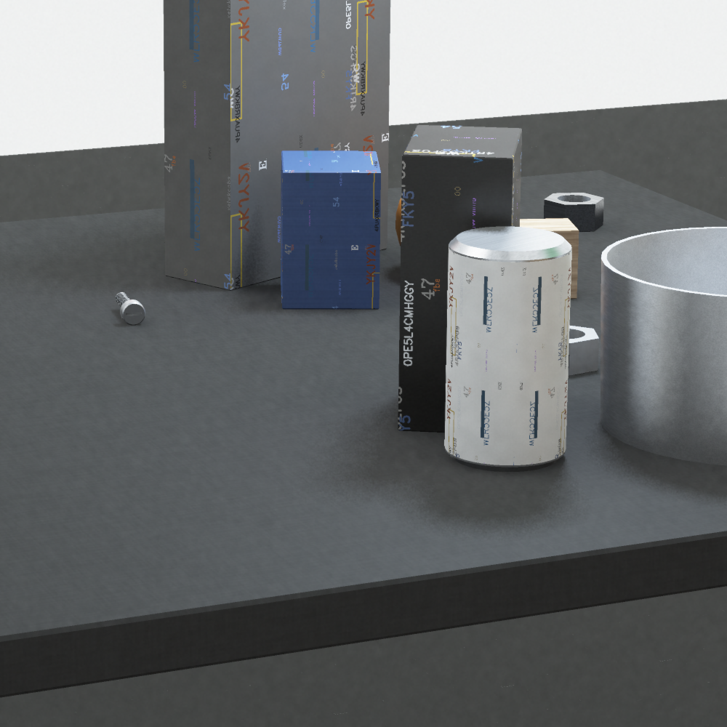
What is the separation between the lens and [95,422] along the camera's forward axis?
171.1cm

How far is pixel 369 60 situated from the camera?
2.07 m

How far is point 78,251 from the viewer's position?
210.5 cm

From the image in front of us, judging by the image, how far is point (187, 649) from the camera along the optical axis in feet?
4.67

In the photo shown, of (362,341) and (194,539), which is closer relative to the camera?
(194,539)

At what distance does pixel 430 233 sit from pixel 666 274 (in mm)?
175

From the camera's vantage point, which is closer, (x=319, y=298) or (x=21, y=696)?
(x=319, y=298)

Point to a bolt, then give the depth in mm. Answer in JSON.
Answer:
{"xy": [130, 310], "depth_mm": 1912}

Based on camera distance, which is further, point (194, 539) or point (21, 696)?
point (21, 696)

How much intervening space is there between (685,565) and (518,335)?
0.16 m

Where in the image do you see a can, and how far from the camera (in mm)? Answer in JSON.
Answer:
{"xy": [507, 348], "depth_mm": 1609}

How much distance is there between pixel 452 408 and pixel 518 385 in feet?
0.14

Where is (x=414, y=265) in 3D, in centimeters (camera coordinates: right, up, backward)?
(2.8, 5.4, -167.5)

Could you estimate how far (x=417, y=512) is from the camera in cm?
156.4

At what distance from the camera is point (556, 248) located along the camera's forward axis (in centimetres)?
160.9

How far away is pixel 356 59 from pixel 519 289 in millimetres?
497

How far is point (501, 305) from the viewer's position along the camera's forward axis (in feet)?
5.26

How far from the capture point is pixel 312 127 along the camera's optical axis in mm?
2038

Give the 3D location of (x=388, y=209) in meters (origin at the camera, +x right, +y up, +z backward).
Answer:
(0.019, 0.114, -2.244)
